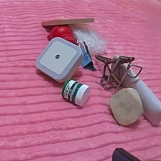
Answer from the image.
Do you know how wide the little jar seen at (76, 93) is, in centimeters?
3.9 centimeters
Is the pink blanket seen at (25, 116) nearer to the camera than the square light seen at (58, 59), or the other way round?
the pink blanket
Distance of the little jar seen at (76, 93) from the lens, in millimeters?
306 millimeters
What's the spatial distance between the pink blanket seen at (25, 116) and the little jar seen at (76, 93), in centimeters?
7.7 centimeters
